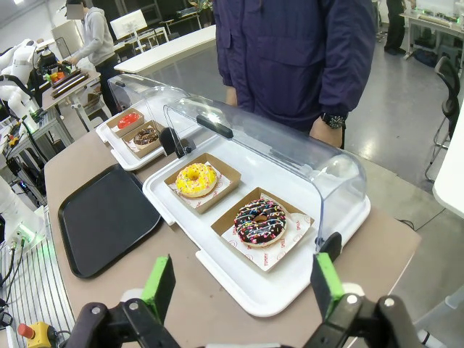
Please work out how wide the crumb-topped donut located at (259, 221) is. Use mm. Looks like 91 mm.
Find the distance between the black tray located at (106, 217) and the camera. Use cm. About 62.2 cm from the camera.
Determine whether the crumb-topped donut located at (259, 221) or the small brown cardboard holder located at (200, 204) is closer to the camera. The closer one is the crumb-topped donut.
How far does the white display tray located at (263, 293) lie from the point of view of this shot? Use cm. Somewhere near 39.2 cm.
